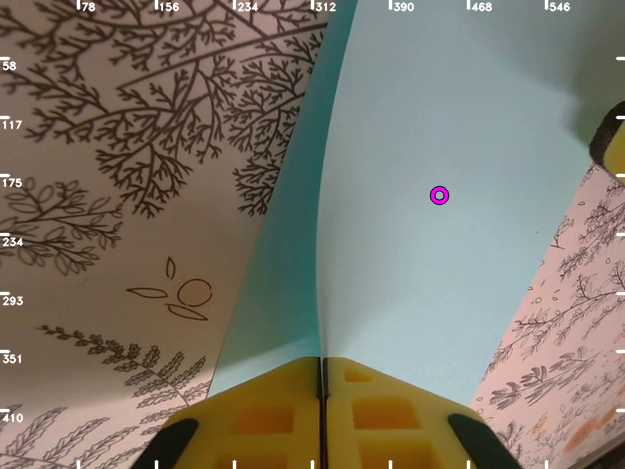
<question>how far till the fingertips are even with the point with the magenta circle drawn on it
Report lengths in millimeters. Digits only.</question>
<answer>30</answer>
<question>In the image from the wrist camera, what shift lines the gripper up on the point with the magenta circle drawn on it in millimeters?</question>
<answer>32 right / 36 up</answer>
